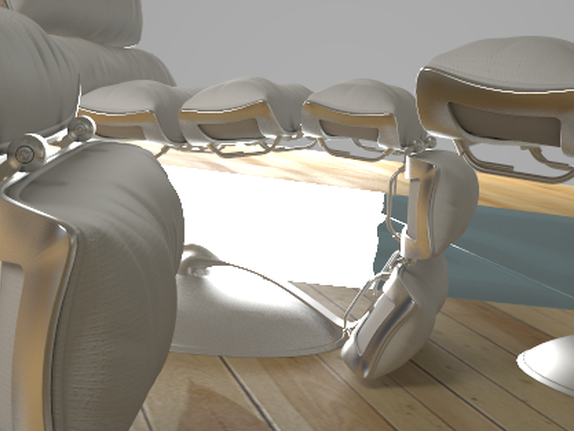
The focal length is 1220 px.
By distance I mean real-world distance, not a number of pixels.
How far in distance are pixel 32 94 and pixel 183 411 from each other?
2.22 feet

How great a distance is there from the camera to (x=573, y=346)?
1872mm

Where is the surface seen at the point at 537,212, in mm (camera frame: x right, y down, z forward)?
(1055, -12, 5123)

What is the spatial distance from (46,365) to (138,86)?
1182 millimetres

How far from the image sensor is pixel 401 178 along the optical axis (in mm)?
6107

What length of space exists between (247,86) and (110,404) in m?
1.11

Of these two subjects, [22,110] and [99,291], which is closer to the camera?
[99,291]

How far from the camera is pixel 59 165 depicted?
2.51 feet

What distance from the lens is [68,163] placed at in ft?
2.60

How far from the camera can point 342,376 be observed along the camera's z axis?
165 centimetres

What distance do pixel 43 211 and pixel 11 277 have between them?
37mm

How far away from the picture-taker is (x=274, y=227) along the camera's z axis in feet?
10.5

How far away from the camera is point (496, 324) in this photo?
2229 millimetres

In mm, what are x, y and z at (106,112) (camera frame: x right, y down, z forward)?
(-239, -138, 1629)

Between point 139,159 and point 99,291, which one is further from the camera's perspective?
point 139,159

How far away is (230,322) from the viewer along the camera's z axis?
1721 millimetres

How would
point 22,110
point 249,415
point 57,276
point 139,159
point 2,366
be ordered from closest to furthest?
point 57,276
point 2,366
point 22,110
point 139,159
point 249,415

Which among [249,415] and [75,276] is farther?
[249,415]

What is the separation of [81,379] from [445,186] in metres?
1.08

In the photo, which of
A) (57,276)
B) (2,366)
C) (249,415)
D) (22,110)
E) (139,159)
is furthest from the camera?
(249,415)

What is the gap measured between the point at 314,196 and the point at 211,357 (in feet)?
8.85

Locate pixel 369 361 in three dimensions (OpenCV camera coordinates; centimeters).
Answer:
(11, 18, 158)

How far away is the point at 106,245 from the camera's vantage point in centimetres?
54
